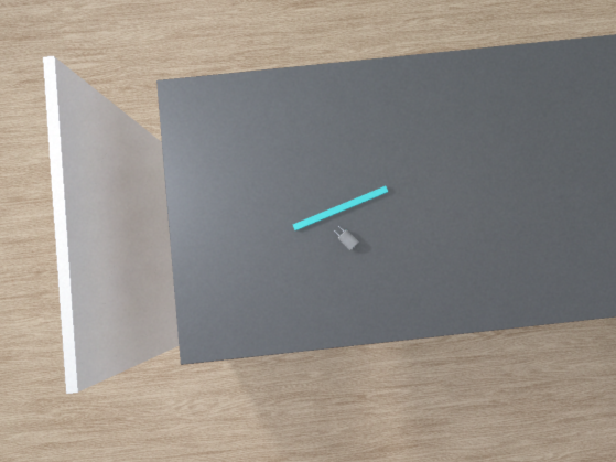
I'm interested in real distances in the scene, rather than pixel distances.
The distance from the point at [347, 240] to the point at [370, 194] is 110 millimetres.
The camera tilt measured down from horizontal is 84 deg.
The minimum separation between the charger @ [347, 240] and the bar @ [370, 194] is 27 millimetres.
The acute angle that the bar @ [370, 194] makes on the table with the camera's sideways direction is 23 deg.
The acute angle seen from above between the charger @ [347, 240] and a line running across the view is 45 deg.
